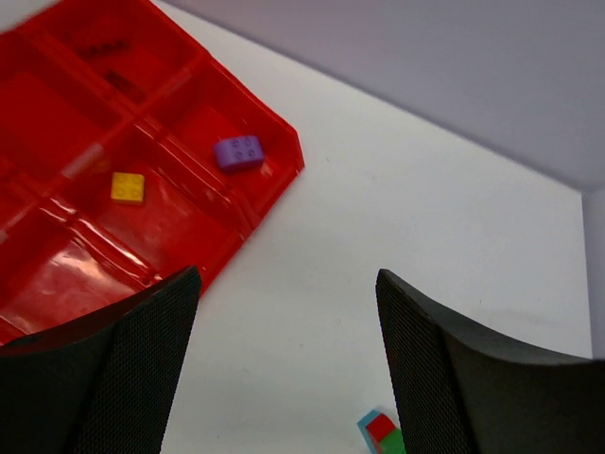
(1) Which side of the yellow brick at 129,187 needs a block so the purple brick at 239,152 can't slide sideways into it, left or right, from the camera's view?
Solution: right
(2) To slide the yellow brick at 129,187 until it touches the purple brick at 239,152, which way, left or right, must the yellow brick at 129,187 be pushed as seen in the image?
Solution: right
